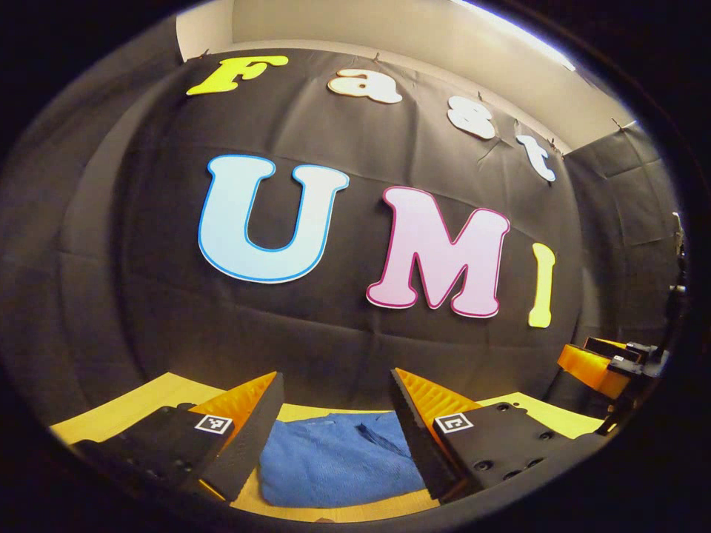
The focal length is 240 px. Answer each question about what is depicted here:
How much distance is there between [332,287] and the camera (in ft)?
1.47

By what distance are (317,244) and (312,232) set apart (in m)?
0.03

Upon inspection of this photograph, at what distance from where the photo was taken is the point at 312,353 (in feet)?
1.44

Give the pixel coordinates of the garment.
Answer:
(335, 459)

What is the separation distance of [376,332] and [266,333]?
8.82 inches

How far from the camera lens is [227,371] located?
1.321 ft

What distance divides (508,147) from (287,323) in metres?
0.86

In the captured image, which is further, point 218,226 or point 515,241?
point 515,241

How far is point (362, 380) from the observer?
469 mm

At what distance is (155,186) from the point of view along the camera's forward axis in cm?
36.3

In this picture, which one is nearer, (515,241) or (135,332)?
(135,332)

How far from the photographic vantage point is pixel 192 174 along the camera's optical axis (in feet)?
1.26

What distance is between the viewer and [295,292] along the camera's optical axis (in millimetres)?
432

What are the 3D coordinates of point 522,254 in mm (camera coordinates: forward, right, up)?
(543, 471, 42)

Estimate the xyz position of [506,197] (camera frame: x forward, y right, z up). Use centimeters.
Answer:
(53.8, 42.6, 22.0)

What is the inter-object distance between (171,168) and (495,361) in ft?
3.26

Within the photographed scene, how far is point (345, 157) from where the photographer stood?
0.45m
